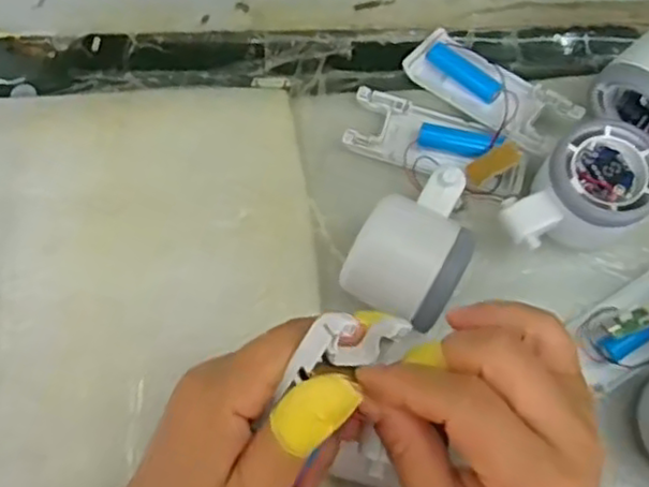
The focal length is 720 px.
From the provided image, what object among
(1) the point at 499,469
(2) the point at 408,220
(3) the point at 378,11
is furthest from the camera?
(3) the point at 378,11

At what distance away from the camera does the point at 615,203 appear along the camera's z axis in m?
0.365

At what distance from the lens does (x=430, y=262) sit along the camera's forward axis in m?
0.347

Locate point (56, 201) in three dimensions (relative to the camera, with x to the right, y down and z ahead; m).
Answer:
(-0.152, -0.025, 0.405)

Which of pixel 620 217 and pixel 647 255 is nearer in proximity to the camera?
pixel 620 217

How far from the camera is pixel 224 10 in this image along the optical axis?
0.458 metres

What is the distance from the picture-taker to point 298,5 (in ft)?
1.509

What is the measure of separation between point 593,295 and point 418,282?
0.371 ft

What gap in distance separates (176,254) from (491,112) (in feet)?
0.663

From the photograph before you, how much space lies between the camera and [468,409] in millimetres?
247

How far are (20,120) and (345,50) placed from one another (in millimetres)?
204

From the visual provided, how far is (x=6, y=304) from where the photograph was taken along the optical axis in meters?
0.387

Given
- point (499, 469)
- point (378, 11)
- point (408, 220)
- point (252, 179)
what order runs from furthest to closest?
point (378, 11)
point (252, 179)
point (408, 220)
point (499, 469)

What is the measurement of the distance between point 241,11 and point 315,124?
0.328ft

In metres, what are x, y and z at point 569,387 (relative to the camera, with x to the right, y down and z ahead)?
(0.092, 0.053, 0.273)

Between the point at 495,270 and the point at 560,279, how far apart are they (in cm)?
3.6

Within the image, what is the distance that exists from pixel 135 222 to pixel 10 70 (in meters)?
0.137

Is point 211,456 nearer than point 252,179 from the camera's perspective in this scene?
Yes

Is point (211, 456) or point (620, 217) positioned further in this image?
point (620, 217)

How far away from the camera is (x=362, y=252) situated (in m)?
0.354

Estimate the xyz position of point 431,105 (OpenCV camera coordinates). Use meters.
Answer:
(0.066, -0.085, 0.434)

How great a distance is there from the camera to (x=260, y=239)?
15.55 inches

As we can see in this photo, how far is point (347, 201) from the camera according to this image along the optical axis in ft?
1.362
